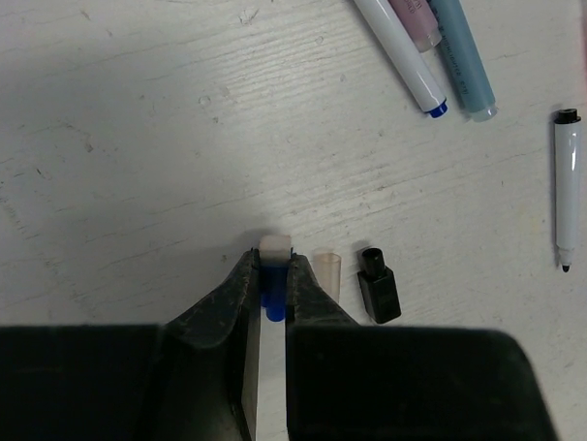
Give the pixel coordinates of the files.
I can't see the files here.

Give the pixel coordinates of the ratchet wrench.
I can't spot any ratchet wrench.

